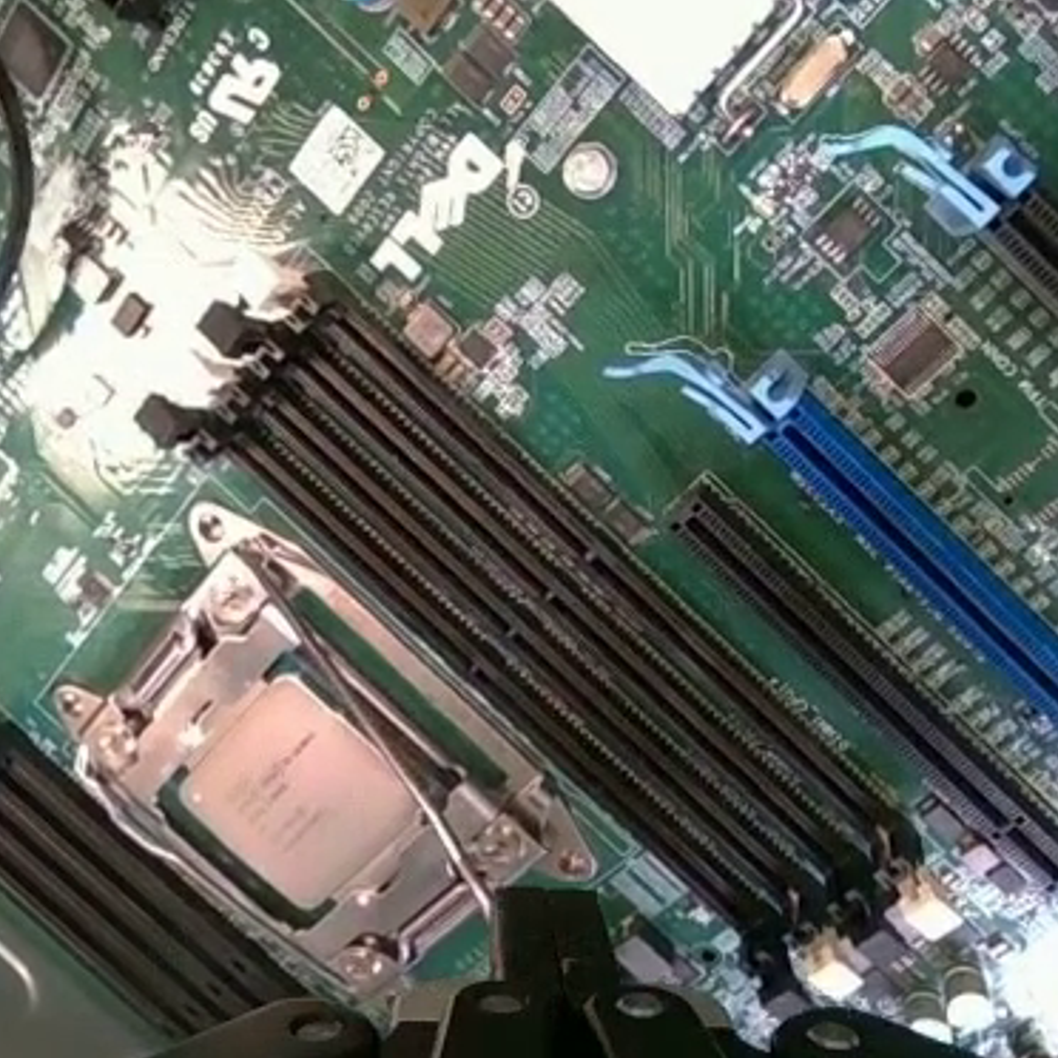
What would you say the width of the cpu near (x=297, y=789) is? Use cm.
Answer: About 4.1 centimetres.
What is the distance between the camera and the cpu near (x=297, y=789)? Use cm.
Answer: About 22.3 centimetres.
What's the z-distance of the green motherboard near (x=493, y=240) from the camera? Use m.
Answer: About 0.182 metres.
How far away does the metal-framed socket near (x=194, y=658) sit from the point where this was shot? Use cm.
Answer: About 22.3 centimetres.
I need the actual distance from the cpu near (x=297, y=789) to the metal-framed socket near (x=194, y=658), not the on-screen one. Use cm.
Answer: About 3.3 centimetres.
